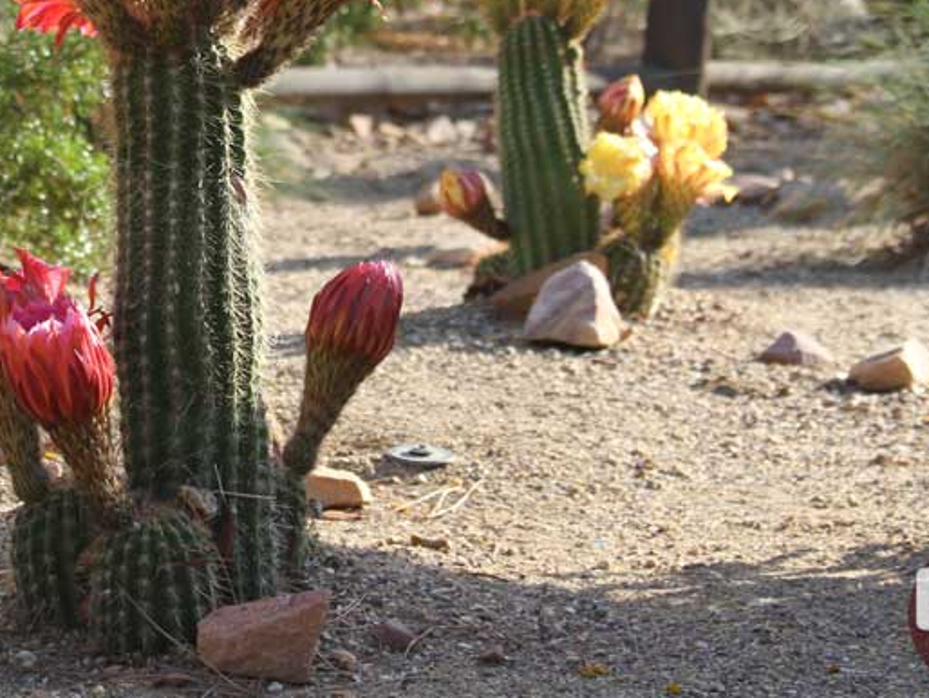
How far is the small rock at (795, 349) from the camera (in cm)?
459.8
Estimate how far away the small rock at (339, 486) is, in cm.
361.9
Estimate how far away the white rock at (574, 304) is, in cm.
464.1
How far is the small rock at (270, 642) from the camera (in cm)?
270.9
